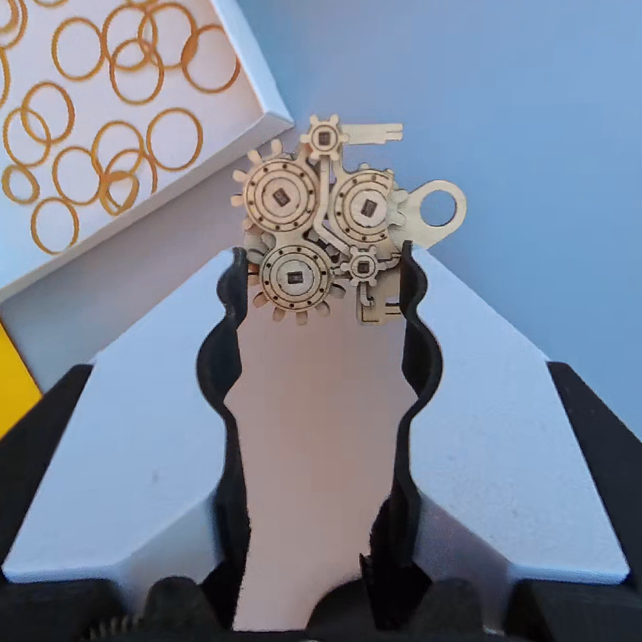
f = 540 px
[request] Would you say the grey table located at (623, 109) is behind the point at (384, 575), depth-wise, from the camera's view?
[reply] nope
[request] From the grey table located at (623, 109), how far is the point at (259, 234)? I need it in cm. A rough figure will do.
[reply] 14 cm
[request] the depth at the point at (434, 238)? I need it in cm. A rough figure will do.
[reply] 15 cm
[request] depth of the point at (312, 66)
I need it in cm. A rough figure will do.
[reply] 22 cm
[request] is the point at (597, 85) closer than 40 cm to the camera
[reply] yep
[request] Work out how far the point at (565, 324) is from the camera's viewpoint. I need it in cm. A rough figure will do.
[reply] 21 cm
